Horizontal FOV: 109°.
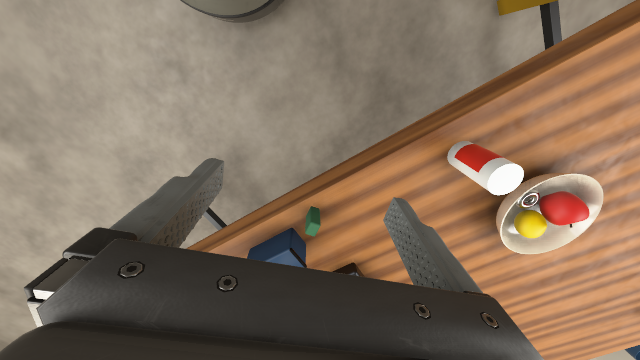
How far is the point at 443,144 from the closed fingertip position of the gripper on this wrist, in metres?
0.302

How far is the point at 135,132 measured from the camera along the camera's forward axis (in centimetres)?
117.8

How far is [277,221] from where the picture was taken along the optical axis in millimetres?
420

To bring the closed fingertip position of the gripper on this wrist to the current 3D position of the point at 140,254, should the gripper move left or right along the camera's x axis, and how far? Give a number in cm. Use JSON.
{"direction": "left", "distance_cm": 3.6}

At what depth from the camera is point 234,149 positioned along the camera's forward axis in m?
1.236

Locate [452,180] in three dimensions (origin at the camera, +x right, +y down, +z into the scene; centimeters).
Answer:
(22.7, 0.1, 39.6)

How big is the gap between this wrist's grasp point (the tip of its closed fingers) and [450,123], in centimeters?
30.2

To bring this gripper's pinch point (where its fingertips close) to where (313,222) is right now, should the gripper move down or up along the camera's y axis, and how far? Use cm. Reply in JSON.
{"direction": "down", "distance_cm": 5.9}

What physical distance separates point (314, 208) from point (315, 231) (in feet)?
0.150

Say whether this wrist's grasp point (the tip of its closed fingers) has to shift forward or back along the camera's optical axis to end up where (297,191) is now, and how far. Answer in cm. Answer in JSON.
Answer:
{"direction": "forward", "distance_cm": 29.7}

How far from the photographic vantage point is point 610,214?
441mm

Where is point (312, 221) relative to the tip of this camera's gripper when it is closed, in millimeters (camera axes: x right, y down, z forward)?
(-5, 57, 214)

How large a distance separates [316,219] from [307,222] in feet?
0.059

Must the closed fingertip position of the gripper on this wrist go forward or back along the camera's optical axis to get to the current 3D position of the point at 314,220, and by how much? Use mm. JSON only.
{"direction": "forward", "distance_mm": 218}

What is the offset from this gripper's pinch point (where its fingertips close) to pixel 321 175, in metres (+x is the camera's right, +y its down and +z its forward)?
(0.010, -0.017, 0.297)

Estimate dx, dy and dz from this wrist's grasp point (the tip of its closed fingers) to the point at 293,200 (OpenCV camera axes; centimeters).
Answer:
(-4.2, 2.9, 27.4)

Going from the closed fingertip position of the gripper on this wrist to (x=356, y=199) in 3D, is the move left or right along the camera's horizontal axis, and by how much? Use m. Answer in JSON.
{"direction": "right", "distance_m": 0.071}

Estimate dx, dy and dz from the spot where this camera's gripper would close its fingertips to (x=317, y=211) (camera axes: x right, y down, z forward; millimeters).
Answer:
(2, 46, 246)

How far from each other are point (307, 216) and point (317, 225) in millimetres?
39

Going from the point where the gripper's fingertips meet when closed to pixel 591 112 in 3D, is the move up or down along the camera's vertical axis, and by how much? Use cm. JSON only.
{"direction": "up", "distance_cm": 11.1}
